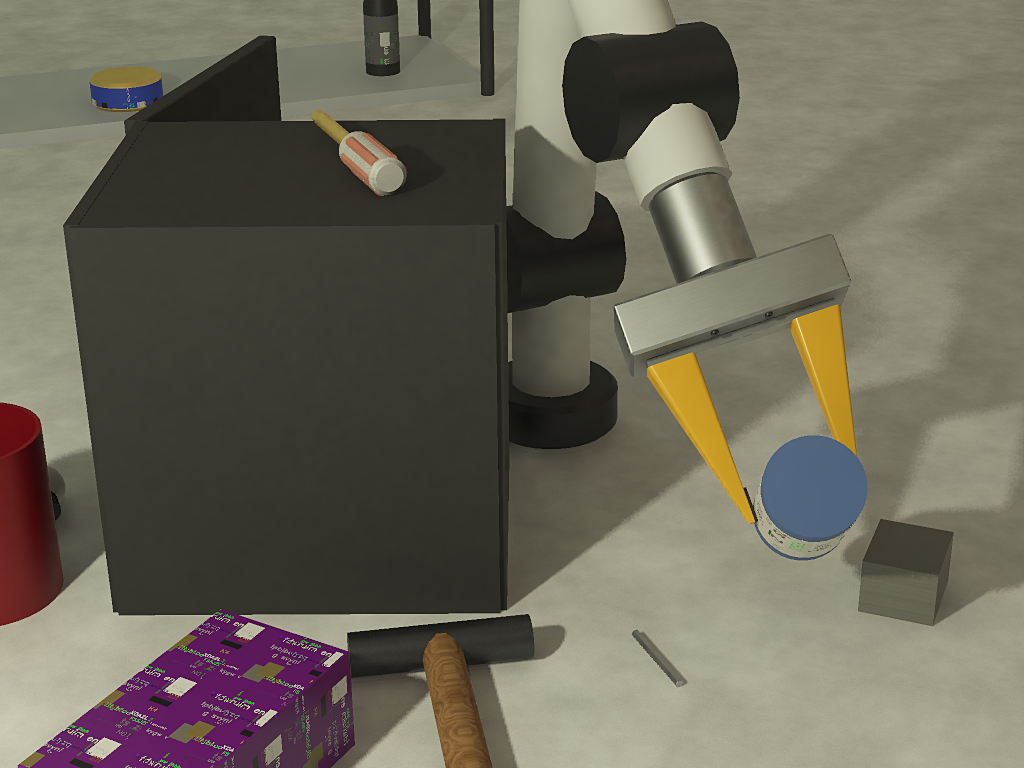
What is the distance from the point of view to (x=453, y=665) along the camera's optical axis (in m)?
0.993

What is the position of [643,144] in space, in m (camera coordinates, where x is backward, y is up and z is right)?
(-1.054, 0.147, 0.081)

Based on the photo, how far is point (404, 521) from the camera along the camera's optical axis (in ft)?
3.477

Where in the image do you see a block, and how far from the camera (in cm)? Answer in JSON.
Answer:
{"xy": [905, 572], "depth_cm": 106.2}

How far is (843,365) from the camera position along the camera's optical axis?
40.36 inches

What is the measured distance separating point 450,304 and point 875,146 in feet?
3.534

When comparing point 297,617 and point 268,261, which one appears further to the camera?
point 297,617

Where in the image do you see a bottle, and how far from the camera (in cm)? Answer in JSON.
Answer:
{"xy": [809, 497], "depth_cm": 95.5}

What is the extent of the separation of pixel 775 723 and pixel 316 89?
133.1 centimetres

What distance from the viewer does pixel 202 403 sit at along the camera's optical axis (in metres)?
1.026

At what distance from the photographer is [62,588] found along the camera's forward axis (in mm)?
1120

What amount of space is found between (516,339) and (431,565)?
266mm

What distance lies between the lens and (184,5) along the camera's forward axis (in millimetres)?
2617

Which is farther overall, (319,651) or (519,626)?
(519,626)

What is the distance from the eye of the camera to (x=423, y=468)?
1044 mm

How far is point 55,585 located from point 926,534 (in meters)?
0.561

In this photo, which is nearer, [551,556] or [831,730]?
[831,730]

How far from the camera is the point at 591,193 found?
1.235 m

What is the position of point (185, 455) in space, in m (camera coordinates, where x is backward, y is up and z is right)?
(-1.041, -0.043, -0.198)
